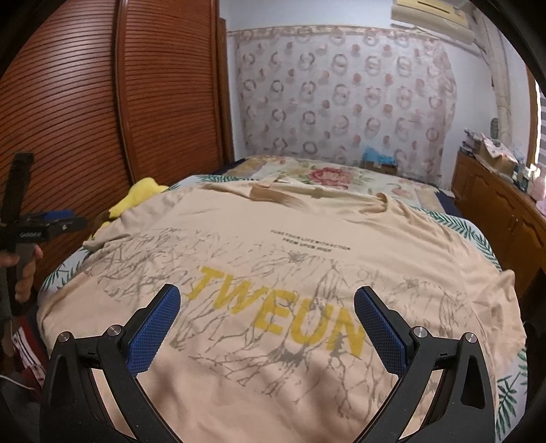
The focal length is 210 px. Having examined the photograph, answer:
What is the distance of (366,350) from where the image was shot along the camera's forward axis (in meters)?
0.135

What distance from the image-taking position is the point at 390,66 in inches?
48.88

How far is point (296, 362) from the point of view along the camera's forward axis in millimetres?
134

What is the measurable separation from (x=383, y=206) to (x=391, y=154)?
181.8 cm

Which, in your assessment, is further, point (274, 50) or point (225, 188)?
point (274, 50)

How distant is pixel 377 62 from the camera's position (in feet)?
4.181

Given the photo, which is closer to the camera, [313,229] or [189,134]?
[313,229]

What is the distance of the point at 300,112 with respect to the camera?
185.1 cm

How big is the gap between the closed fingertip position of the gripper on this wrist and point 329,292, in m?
0.091

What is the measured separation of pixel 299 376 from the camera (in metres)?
0.122

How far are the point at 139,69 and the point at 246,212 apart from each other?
90.6 centimetres

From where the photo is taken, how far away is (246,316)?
17.3 centimetres

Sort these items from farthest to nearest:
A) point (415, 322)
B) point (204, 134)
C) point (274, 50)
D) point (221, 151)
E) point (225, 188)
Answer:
1. point (274, 50)
2. point (221, 151)
3. point (204, 134)
4. point (225, 188)
5. point (415, 322)

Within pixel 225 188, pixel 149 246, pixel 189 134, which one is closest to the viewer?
pixel 149 246

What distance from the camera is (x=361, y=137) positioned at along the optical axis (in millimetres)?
1742

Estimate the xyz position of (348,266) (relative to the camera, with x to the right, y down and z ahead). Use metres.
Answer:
(0.091, 0.045, 0.219)

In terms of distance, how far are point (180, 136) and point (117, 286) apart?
100.7 centimetres

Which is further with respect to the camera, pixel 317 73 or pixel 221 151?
pixel 317 73

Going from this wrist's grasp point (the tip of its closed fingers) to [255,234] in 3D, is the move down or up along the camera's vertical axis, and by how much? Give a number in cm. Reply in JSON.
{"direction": "up", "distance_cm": 2.5}

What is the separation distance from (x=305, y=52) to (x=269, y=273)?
84.93 inches

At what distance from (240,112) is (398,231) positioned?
2.255 m

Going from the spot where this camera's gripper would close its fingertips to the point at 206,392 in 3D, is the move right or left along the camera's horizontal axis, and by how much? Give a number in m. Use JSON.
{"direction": "left", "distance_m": 0.044}

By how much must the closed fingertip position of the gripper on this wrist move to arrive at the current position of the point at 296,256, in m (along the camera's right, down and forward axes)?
(0.032, -0.001, 0.109)

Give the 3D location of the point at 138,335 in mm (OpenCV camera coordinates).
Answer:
(-49, 42, 61)

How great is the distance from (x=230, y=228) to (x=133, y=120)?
0.810 metres

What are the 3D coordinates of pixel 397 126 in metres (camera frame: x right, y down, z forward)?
(1.220, -0.933, 1.529)

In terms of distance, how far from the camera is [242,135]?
7.280 feet
